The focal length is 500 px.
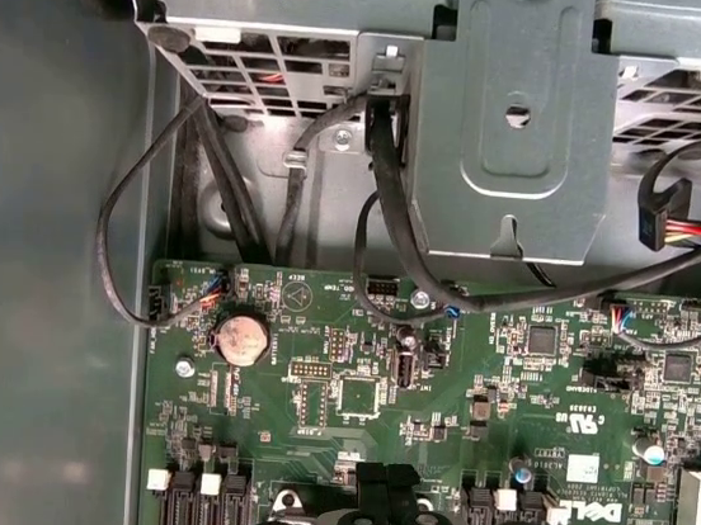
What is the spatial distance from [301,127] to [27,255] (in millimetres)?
125

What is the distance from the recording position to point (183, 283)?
0.205 metres

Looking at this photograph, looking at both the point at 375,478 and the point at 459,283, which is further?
the point at 459,283

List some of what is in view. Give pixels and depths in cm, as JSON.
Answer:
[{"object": "drive cage", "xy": [514, 113], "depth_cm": 12.2}]

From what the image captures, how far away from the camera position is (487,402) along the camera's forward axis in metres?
0.204

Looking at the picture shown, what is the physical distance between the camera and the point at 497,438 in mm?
206

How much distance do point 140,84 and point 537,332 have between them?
18.2 cm

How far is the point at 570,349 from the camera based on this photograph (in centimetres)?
20.6

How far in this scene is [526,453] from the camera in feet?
0.677

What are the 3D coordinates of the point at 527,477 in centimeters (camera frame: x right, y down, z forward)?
(7.1, 8.6, 19.7)

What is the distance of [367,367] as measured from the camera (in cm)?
20.5

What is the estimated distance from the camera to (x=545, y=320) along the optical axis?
20.6 centimetres

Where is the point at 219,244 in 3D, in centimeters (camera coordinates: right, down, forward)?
(-5.8, -0.8, 22.1)

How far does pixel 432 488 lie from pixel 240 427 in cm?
8.4

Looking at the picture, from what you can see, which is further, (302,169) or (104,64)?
(302,169)

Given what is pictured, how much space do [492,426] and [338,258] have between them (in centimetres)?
9.6

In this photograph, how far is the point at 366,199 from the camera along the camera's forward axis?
21.9 cm

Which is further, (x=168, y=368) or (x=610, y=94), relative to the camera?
(x=168, y=368)
